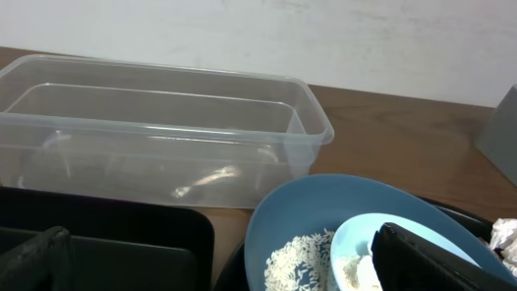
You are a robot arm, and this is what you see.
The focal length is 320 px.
Input: How far apart sideways are the gripper tips and the shallow black rectangular tray at <142, 243>, and in what direction?
A: left by 2.8 inches
B: right by 2.8 inches
Output: A: left by 2.8 inches
Input: How much reach is still needed along the approach axis to get level with the white tissue at <513, 235>?
A: 5.6 inches
B: 3.1 inches
Output: A: 5.6 inches
Input: Is the white tissue at <513, 235> to the gripper's left or to its right?
A: right
B: left
Output: A: right
Input: Does the TCP fall short of the shallow black rectangular tray at <142, 243> after 10 inches along its heading?
A: Yes
B: No
Output: B: No
